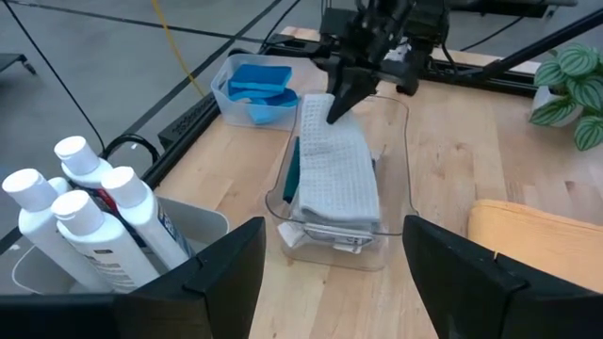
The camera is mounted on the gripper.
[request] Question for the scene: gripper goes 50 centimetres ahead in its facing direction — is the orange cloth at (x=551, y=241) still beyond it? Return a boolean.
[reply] False
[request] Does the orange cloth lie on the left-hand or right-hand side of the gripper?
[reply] Right
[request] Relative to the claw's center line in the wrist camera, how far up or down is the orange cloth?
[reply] Down: 16.3 centimetres
